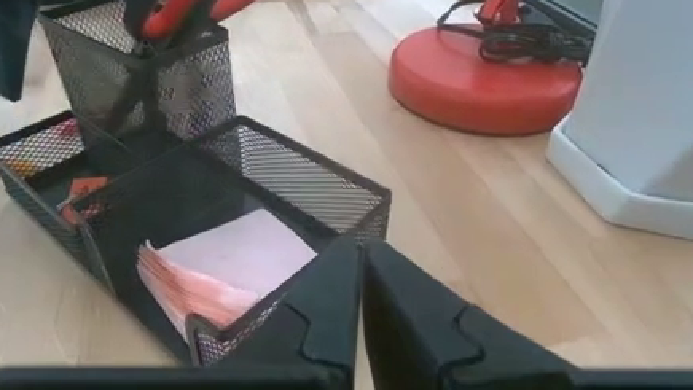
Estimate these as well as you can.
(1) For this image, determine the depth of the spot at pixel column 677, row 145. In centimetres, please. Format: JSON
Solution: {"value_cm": 27}
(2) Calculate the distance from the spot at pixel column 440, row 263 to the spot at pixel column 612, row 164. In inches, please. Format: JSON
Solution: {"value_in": 5}
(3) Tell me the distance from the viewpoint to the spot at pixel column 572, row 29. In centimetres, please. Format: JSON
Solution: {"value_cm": 49}
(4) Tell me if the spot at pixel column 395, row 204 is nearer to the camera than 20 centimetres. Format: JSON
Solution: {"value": false}
